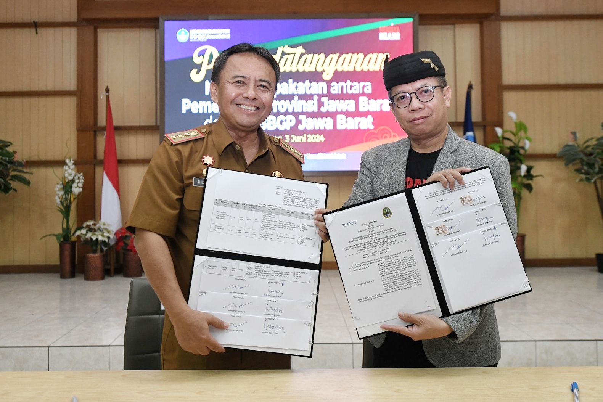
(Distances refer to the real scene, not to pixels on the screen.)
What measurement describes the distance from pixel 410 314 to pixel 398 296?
0.05 m

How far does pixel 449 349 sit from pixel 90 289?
394 centimetres

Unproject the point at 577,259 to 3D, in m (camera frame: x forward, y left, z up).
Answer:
(5.51, -3.25, -0.69)

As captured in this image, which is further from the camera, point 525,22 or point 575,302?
point 525,22

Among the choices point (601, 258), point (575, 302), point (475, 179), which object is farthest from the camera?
point (601, 258)

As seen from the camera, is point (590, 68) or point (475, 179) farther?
point (590, 68)

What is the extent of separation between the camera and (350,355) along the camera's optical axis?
8.96ft

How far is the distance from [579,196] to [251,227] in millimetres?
5516

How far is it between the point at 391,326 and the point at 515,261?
33cm

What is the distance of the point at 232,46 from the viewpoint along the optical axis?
4.27 feet

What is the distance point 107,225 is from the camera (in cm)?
500

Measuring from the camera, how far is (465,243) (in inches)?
44.2

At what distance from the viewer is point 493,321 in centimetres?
132

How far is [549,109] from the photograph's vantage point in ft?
18.1

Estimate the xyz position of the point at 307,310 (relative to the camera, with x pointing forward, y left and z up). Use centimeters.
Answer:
(117, -1, -28)

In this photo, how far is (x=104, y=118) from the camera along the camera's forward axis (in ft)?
18.2

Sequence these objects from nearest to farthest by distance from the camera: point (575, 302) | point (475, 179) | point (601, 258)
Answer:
1. point (475, 179)
2. point (575, 302)
3. point (601, 258)

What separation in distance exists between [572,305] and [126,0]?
5338mm

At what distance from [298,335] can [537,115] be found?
535cm

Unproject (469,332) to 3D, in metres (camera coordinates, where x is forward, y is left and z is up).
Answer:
(1.16, -0.42, -0.33)

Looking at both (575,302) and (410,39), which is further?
(410,39)

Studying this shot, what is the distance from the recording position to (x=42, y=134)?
547 cm

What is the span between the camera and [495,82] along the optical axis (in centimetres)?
546
